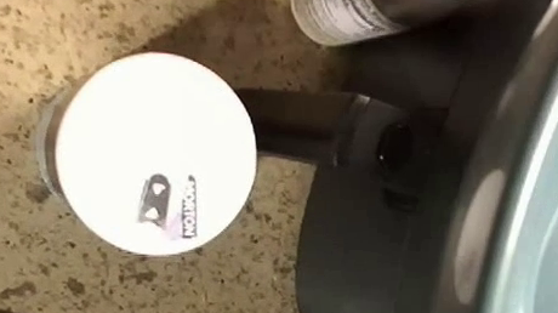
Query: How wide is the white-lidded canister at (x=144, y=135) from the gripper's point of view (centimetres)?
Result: 8.4 centimetres
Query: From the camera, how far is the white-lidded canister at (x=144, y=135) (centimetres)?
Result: 37.2 centimetres
